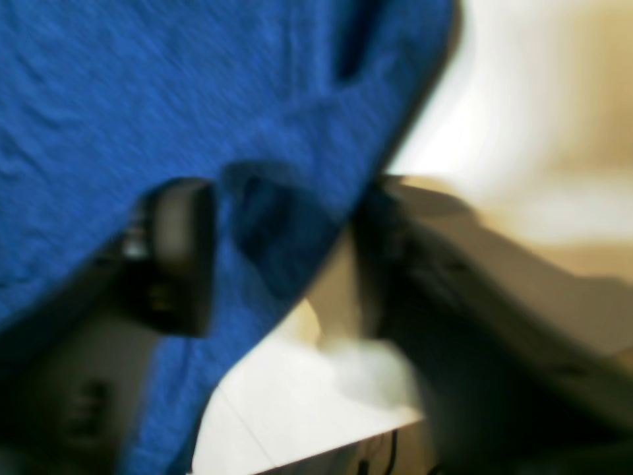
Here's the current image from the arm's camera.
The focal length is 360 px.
[INFO] point (521,99) observed depth: 9.6 cm
[INFO] point (608,136) observed depth: 9.0 cm
[INFO] measured depth of point (556,315): 10.6 cm
